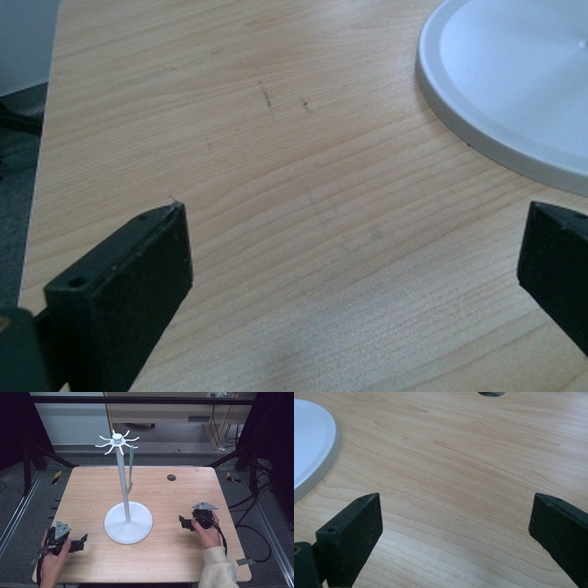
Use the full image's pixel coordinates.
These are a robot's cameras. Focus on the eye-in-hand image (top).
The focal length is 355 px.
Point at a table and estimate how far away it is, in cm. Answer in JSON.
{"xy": [239, 164], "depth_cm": 19.8}
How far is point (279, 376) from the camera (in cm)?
13.3
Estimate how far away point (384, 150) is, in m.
0.190
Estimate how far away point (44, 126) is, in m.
0.240
